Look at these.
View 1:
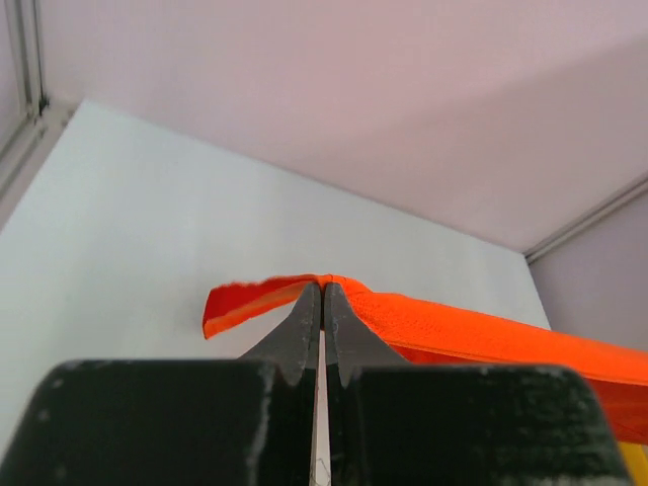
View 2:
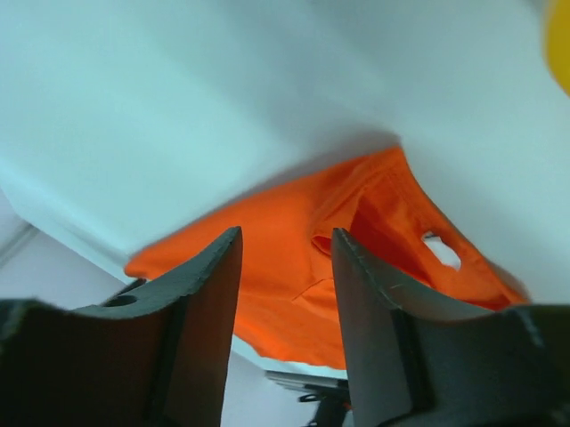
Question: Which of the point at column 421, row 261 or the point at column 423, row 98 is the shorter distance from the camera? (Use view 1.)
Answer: The point at column 423, row 98.

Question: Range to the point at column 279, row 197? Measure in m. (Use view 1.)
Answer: 0.778 m.

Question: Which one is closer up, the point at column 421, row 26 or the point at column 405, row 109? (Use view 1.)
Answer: The point at column 421, row 26.

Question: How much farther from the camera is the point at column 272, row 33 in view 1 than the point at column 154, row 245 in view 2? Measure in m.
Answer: 0.164 m.

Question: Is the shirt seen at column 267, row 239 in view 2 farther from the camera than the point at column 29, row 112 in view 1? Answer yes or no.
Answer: No.

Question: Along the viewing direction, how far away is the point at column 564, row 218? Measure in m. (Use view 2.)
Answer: 0.176 m.

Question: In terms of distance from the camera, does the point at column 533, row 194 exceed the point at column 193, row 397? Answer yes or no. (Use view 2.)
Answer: Yes.

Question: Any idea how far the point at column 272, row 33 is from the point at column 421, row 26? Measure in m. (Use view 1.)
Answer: 0.227 m.

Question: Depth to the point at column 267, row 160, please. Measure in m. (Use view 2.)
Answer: 0.245 m.

